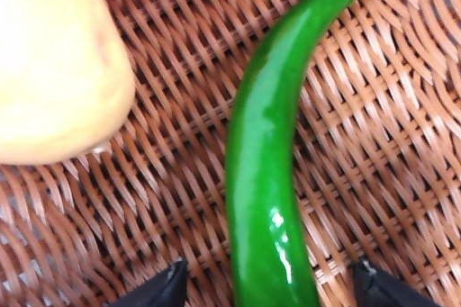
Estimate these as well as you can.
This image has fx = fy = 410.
Q: Without any mirroring error, which side of the gripper does the pale yellow rounded vegetable at 45,67 show up on in the camera image, left or right?
A: left
Q: Scanning the gripper right-to-left across the camera view, does it line up with the pale yellow rounded vegetable at 45,67 before or after crossing where it is now?
A: after
